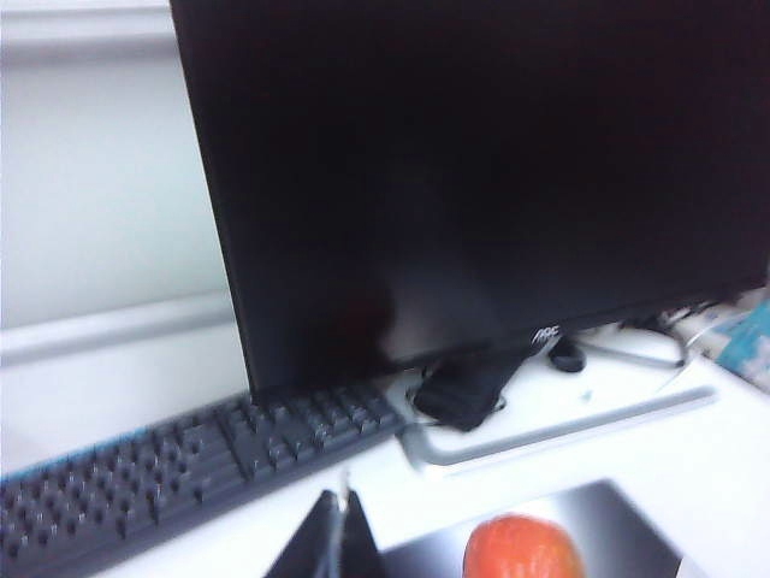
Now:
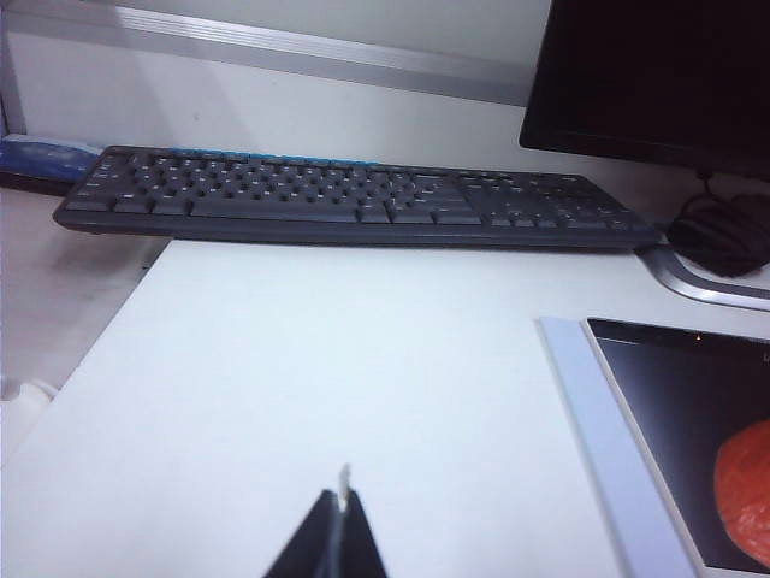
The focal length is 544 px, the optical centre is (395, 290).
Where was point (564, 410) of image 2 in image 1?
out of view
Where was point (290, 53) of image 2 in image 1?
[29, 344]
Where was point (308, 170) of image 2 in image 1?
[70, 475]
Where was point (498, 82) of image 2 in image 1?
hidden
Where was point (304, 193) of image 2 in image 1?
[65, 519]
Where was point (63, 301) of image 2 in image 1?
out of view
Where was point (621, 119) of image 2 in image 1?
[331, 361]
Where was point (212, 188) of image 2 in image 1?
out of view
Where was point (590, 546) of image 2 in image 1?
out of view
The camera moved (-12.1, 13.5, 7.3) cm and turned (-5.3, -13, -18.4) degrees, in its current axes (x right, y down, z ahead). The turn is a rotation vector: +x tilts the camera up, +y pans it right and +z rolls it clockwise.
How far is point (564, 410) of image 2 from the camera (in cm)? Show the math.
Match in image 1: out of view, so can't triangulate
Depth ≈ 27.4 cm
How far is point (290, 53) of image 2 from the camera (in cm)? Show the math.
Match in image 1: (29, 344)
Lens distortion: small
Corrected for the turn = (29, 344) rotated by (5.3, 13, 18.4) degrees = (193, 204)
Parallax in y = 204 − 53 = 151 px
Pixels from centre = 204 − 290 = -86 px
Depth = (focal length × move down − pixels from centre × move ahead) ÷ parallax = (544 × 13.5 − (-86) × 7.3) ÷ 151 = (7344 − (-627.8)) ÷ 151 = 7971.8 ÷ 151 = 52.8 cm
